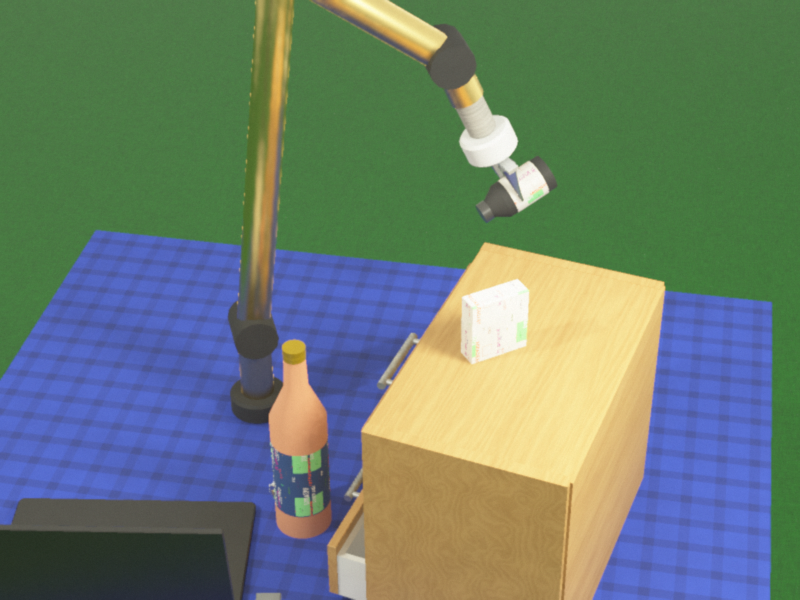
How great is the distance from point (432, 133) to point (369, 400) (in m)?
2.069

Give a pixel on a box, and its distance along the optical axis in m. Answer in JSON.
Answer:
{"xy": [494, 321], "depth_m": 1.867}

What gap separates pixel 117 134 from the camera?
433.2 cm

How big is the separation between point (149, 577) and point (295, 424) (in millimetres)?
268

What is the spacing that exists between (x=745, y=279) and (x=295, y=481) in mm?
1974

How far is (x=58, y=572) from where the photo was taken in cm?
190.3

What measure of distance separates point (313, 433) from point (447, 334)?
22.9 centimetres

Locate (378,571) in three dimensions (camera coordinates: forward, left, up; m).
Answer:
(1.914, 0.026, -0.334)

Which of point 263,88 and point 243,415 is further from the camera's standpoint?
point 243,415

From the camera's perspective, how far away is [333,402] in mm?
2350

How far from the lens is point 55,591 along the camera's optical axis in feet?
6.347

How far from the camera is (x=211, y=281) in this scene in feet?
8.549

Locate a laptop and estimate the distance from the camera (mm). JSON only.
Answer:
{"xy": [125, 550], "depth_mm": 1864}

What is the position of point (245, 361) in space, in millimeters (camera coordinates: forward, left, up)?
(2263, 225, -89)

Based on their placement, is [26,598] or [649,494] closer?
[26,598]

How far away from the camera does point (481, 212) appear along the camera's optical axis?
2209 millimetres

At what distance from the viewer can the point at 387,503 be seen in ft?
6.035

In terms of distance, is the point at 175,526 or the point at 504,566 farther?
the point at 175,526

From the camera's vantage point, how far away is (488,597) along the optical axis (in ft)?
6.112
